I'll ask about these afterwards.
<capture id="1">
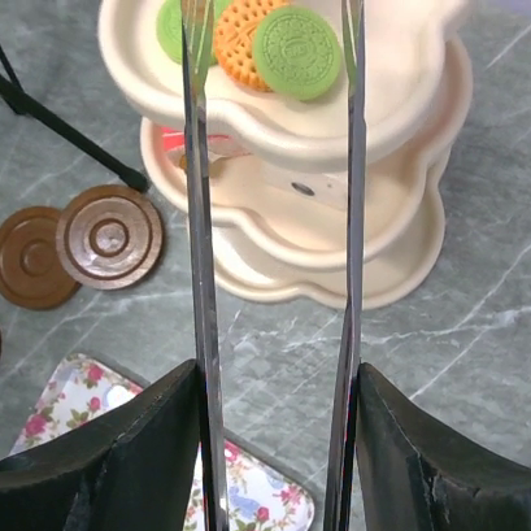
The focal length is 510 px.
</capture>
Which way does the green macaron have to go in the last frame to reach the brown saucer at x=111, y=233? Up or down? down
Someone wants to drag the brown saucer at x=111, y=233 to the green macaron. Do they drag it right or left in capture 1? right
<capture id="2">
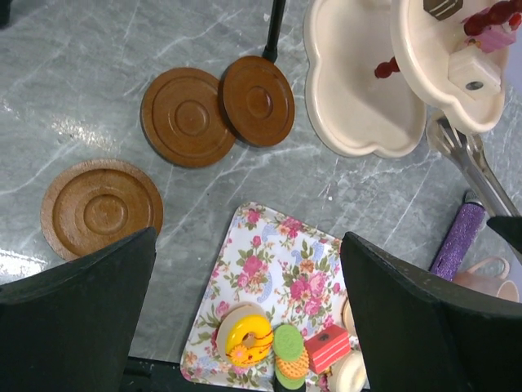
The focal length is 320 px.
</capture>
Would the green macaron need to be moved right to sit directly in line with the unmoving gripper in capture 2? No.
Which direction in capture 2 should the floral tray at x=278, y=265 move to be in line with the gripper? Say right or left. left
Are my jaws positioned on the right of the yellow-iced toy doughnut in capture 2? Yes.
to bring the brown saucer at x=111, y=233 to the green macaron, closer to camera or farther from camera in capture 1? closer
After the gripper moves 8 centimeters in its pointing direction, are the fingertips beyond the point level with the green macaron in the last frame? Yes.
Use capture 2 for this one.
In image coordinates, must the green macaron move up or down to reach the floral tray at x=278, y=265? up
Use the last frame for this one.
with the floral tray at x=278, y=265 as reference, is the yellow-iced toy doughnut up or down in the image down
